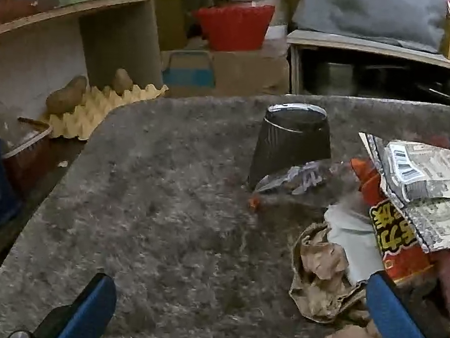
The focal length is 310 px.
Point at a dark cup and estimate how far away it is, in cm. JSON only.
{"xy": [295, 130], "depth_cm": 24.5}
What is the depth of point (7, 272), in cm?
20.5
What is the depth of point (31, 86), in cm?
62.3
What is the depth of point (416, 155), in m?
0.190
